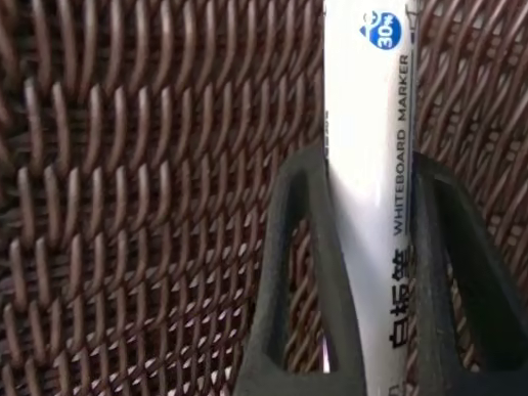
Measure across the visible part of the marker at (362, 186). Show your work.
True size ≈ 1.5 cm
Opposite edges: (331, 186), (409, 186)
Size in the image = 409 − 331 = 78 px
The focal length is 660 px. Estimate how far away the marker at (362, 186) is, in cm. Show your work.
Depth = focal length × true size / size in the image = 660 × 1.5 / 78 = 12.7 cm
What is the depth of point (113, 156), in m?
0.156
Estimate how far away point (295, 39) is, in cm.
17.4
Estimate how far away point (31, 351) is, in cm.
17.1
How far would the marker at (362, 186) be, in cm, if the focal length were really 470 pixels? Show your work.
Depth = focal length × true size / size in the image = 470 × 1.5 / 78 = 9.0 cm
